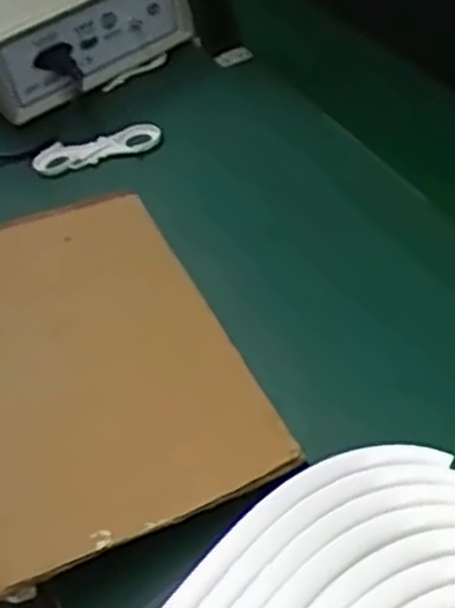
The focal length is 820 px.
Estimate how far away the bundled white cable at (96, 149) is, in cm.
87.4
